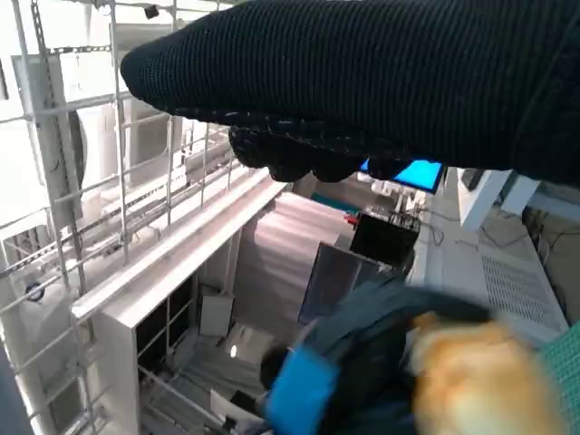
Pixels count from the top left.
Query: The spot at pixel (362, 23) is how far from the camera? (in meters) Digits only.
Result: 0.068
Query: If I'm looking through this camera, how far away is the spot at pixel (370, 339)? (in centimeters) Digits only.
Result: 15.5
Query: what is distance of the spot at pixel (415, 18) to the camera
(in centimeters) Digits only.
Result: 6.5
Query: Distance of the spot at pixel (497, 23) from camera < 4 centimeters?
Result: No
